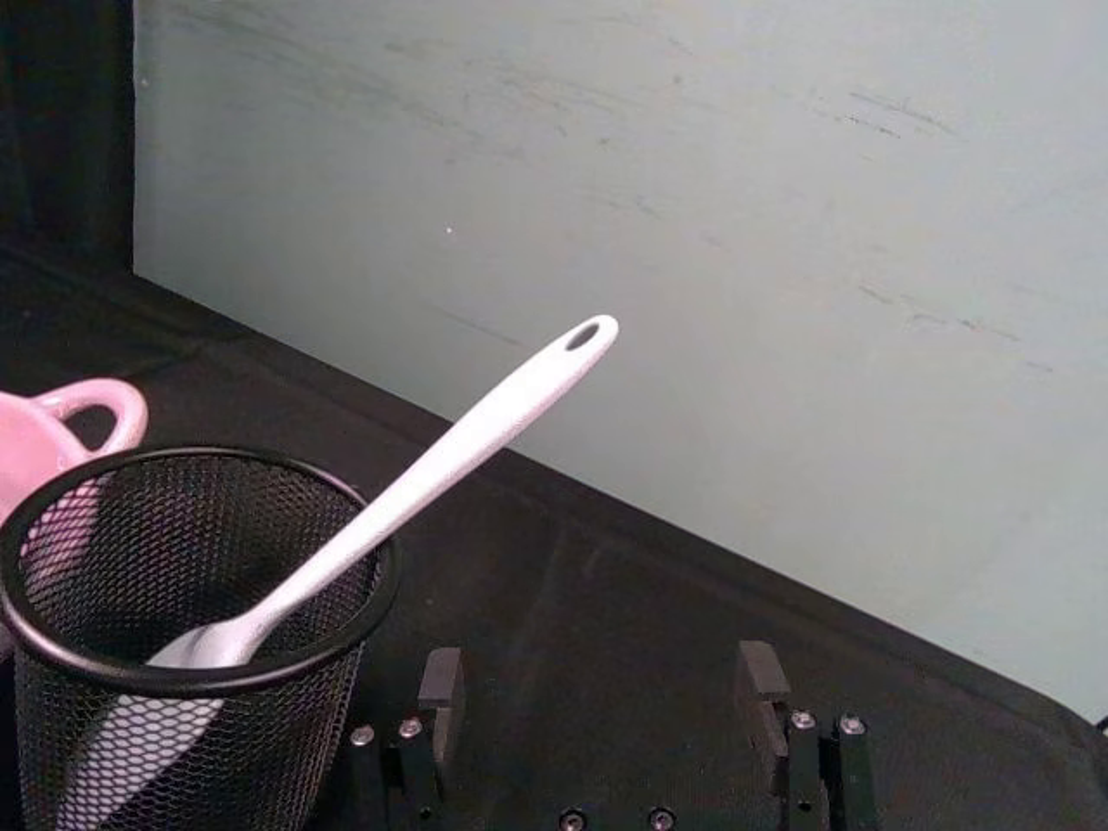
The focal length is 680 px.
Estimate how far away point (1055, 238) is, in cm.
57.5
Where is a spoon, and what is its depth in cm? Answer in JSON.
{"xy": [229, 641], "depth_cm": 18.7}
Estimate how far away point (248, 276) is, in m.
0.838
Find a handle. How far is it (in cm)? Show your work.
Pixel: (544, 380)
Edges: (254, 624), (614, 319)
Apparent span = √((614 - 254)² + (624 - 319)²) = 472 px
True span ≈ 13.2 cm
Depth = focal length · true span / apparent span = 680 · 13.2 / 472 = 19.0 cm
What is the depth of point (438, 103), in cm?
69.1
